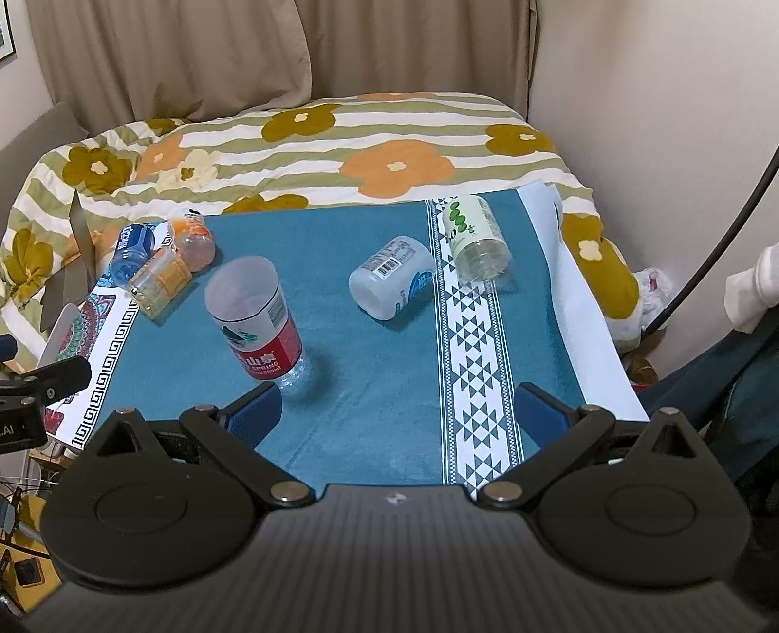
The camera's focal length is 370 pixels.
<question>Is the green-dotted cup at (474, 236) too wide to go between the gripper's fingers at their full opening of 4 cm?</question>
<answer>yes</answer>
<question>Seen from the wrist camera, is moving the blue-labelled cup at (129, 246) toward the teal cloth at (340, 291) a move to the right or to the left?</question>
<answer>right</answer>
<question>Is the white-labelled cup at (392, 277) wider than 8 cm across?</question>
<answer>no</answer>
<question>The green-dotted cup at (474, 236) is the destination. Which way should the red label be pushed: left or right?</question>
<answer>right</answer>
